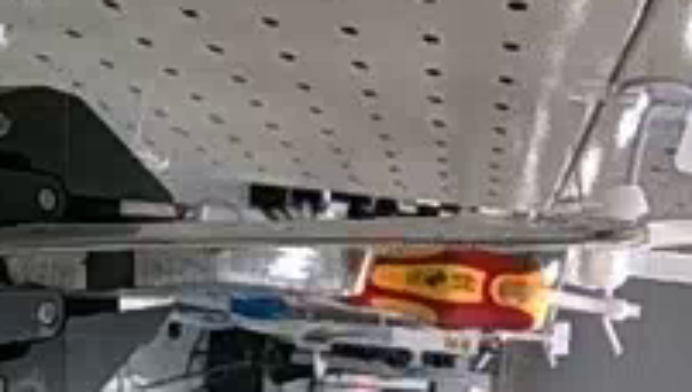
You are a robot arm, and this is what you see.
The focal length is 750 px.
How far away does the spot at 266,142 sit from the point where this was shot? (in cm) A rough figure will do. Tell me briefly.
Somewhere near 42 centimetres.
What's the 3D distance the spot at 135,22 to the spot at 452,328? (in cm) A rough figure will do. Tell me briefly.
The distance is about 17 centimetres.
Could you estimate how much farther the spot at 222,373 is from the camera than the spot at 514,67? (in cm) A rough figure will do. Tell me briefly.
The spot at 222,373 is farther by 365 centimetres.
